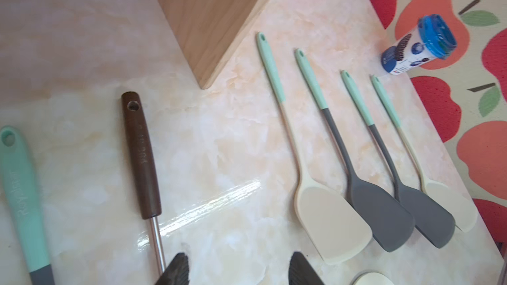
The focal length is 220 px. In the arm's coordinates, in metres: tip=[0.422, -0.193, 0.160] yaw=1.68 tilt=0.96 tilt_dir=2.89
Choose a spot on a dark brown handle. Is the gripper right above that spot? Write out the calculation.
Dark brown handle: at (141, 155)
Spot straight below the gripper: (171, 249)
Error right in the image: about -0.041 m
Error up in the image: about 0.076 m
Image right, in the arm's axes = (cos(yaw), sin(yaw)) = (cos(1.68), sin(1.68)) = (-0.109, 0.994)
Image up, in the arm's axes = (-sin(yaw), cos(yaw)) = (-0.994, -0.109)
Move = error right * image right + error up * image up = -0.041 * (-0.109, 0.994) + 0.076 * (-0.994, -0.109) = (-0.071, -0.049) m
Goal = tip + move = (0.422, -0.193) + (-0.071, -0.049) = (0.351, -0.242) m
Distance to move = sqrt((-0.071)^2 + (-0.049)^2) = 0.086 m
Lined up (within 0.02 m)? 0.086 >= 0.02, so no
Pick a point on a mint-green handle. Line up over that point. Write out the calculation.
Mint-green handle: at (16, 169)
Spot straight below the gripper: (171, 249)
Error right in the image: about -0.127 m
Error up in the image: about 0.054 m
Image right, in the arm's axes = (cos(yaw), sin(yaw)) = (cos(1.68), sin(1.68)) = (-0.109, 0.994)
Image up, in the arm's axes = (-sin(yaw), cos(yaw)) = (-0.994, -0.109)
Move = error right * image right + error up * image up = -0.127 * (-0.109, 0.994) + 0.054 * (-0.994, -0.109) = (-0.040, -0.132) m
Goal = tip + move = (0.422, -0.193) + (-0.040, -0.132) = (0.382, -0.325) m
Distance to move = sqrt((-0.040)^2 + (-0.132)^2) = 0.138 m
Lined up to begin with (within 0.02 m)? 0.138 >= 0.02, so no
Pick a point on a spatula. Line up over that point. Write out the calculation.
Spatula: at (339, 232)
Spot straight below the gripper: (171, 249)
Error right in the image: about 0.191 m
Error up in the image: about 0.015 m
Image right, in the arm's axes = (cos(yaw), sin(yaw)) = (cos(1.68), sin(1.68)) = (-0.109, 0.994)
Image up, in the arm's axes = (-sin(yaw), cos(yaw)) = (-0.994, -0.109)
Move = error right * image right + error up * image up = 0.191 * (-0.109, 0.994) + 0.015 * (-0.994, -0.109) = (-0.036, 0.188) m
Goal = tip + move = (0.422, -0.193) + (-0.036, 0.188) = (0.386, -0.005) m
Distance to move = sqrt((-0.036)^2 + 0.188^2) = 0.191 m
Lined up to begin with (within 0.02 m)? 0.191 >= 0.02, so no
